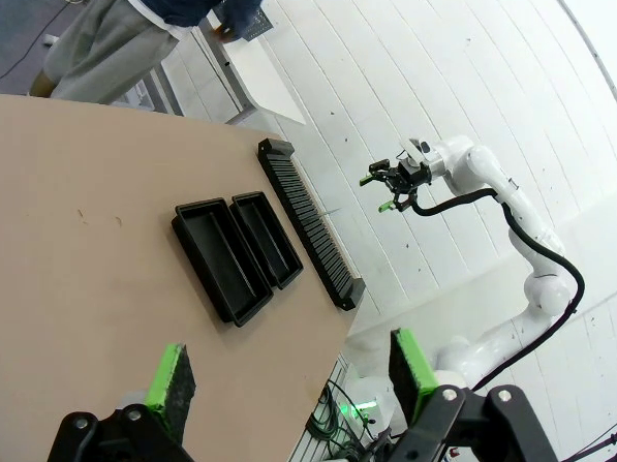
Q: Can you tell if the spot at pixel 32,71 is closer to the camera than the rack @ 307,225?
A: No.
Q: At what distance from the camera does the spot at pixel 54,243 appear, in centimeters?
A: Around 32.1 centimeters.
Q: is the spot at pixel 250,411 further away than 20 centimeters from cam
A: Yes.
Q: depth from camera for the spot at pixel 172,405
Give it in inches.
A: Around 4.1 inches.
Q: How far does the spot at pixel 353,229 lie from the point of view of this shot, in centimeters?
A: Around 207.1 centimeters.
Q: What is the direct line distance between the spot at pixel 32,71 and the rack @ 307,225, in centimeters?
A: Around 162.4 centimeters.
